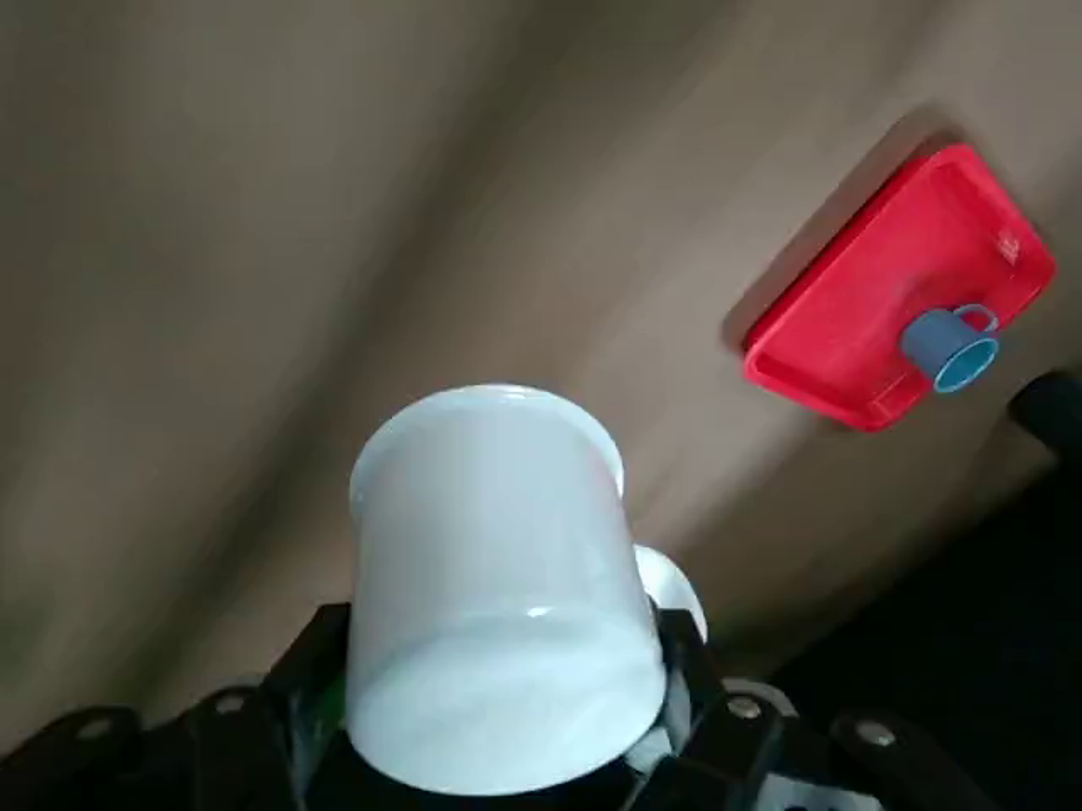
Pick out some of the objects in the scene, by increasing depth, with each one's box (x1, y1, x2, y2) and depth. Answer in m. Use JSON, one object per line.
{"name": "red plastic tray", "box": [744, 145, 1055, 431], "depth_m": 0.641}
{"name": "blue mug", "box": [901, 304, 999, 394], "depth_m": 0.694}

